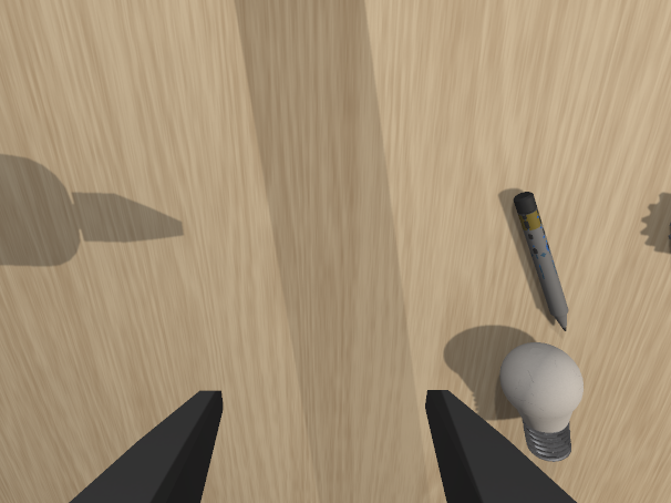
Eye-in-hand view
Input: Find the depth of point [453, 164]. Use cm. Number only.
Output: 20
Input: Is the pen at [542, 256] or is point [393, 344] the farther one from the camera?
Output: point [393, 344]
Input: distance from point [393, 344] to the pen at [542, 256]? Use cm. Number only.
Output: 10
Input: I'd like the distance from the camera to point [336, 157]. Use cm. Number only.
Output: 20
Input: what's the real distance point [453, 164] to the bulb at [543, 396]
Use cm. Number only.
Output: 13
